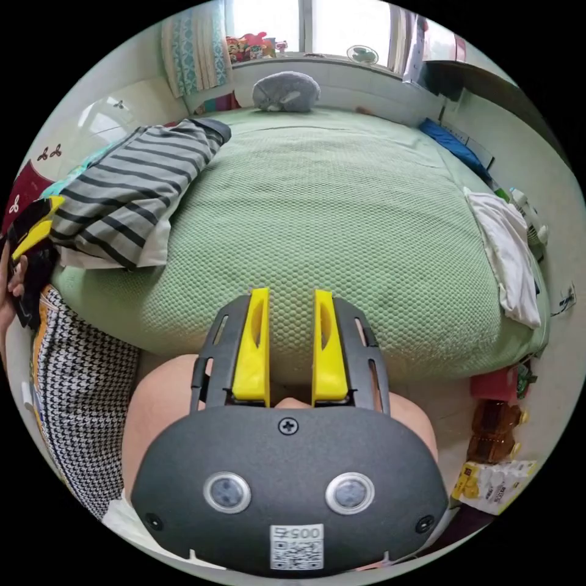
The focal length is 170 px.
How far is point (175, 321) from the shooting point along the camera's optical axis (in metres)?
0.211

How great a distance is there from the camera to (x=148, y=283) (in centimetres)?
22.7

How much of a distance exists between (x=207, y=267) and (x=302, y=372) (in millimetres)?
194

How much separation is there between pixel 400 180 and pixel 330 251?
0.928 ft

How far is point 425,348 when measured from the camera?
0.183 metres

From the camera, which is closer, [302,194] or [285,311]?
[285,311]

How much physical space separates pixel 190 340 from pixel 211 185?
310mm

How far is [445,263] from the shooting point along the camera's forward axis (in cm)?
20.3

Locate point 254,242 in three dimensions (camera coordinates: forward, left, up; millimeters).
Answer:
(236, 58, 77)

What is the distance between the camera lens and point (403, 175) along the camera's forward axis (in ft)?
0.982

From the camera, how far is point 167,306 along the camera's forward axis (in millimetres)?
214

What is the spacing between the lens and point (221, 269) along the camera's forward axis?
0.733ft

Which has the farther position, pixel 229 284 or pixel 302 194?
pixel 302 194

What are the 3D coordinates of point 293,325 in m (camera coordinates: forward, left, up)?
(0.198, 0.002, -0.035)

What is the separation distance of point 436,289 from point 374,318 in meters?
0.110

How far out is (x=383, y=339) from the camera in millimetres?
190

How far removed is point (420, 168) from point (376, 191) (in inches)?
11.93

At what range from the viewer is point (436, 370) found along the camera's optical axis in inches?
7.45

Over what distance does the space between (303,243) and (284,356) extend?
0.496 feet

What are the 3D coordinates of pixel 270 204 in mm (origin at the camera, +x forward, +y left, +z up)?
(270, 43, 159)

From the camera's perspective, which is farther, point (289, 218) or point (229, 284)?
point (289, 218)
